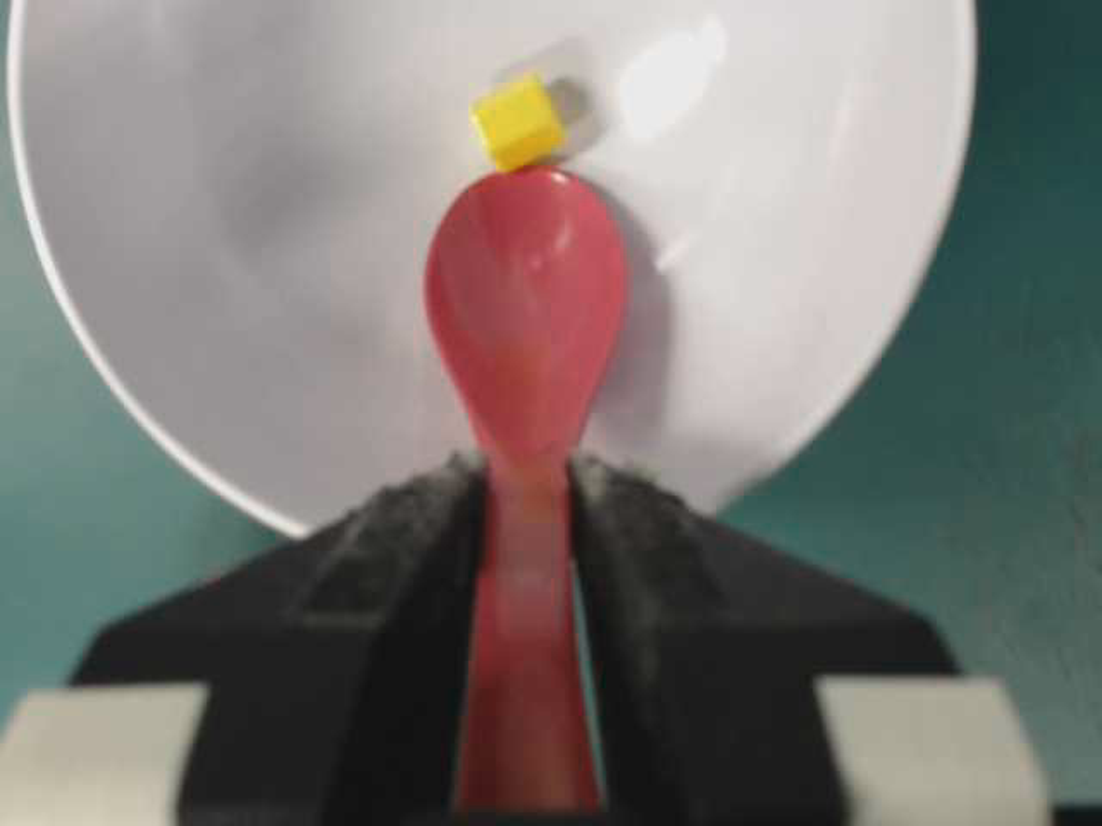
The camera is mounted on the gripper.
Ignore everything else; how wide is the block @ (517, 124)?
0.014 metres
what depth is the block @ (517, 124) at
0.202 metres
